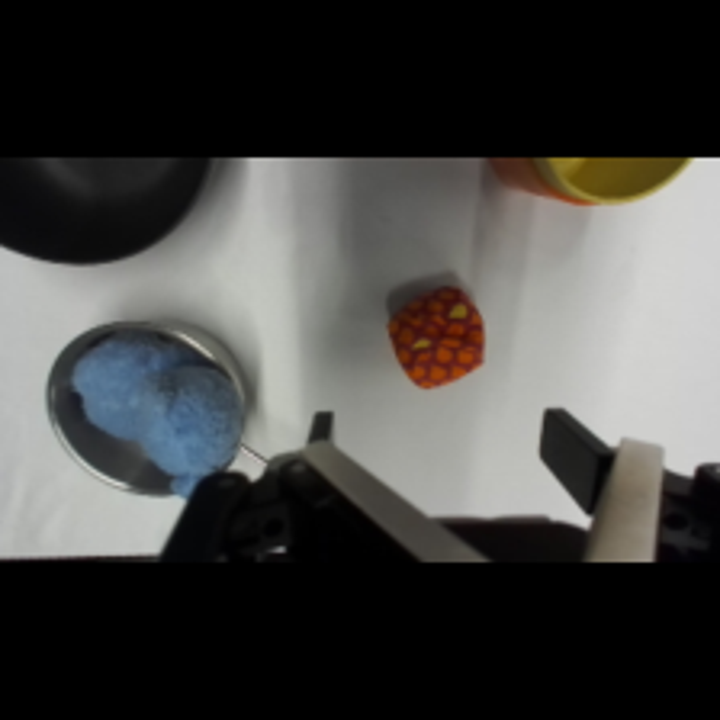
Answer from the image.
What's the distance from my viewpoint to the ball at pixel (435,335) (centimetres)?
24.6 cm

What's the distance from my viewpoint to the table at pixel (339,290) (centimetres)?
28.9 cm

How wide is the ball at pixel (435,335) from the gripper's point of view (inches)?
2.4 in

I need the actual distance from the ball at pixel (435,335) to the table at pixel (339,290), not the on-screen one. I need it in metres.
0.085 m

